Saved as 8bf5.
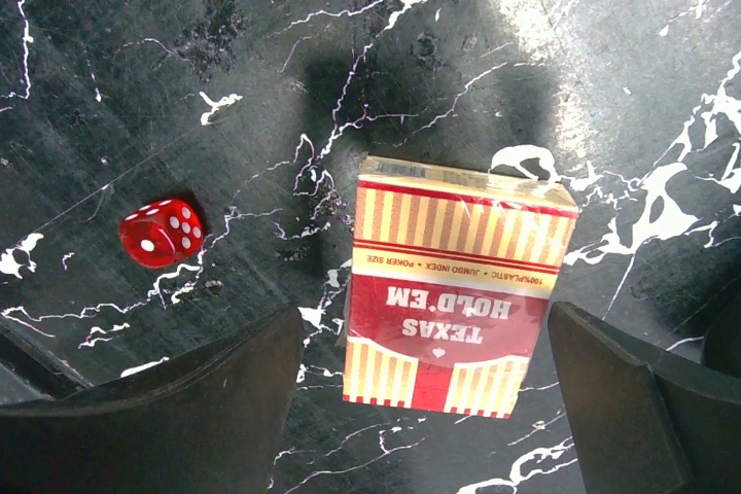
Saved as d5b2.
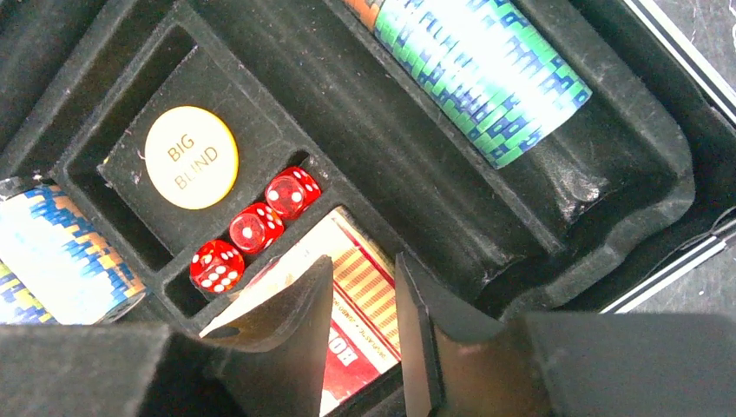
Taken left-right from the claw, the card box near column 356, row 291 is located 0.3cm to the left.
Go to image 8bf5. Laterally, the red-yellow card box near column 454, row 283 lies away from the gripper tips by 0.9cm to the right.
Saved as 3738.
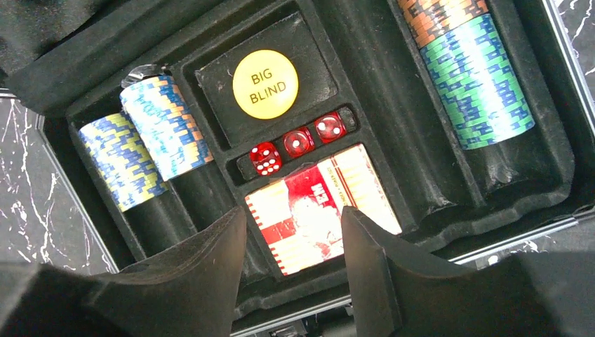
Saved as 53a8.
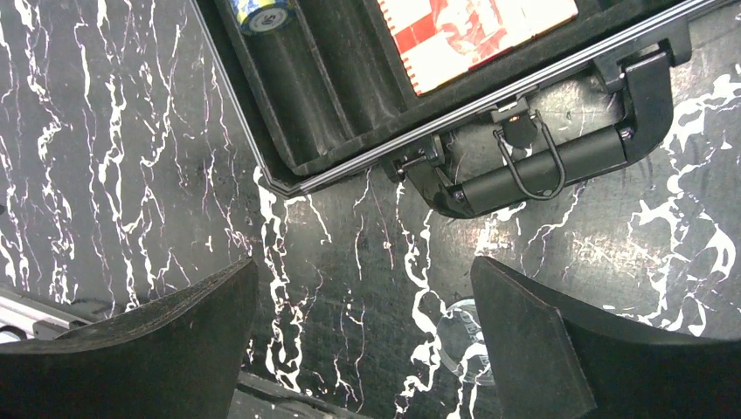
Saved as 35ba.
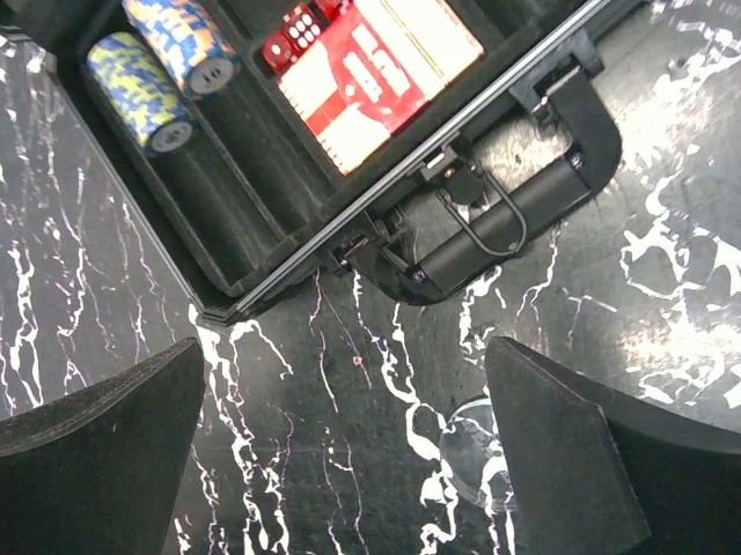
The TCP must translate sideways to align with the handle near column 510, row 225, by 8.0cm to the right.
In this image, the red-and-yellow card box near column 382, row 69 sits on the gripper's right.
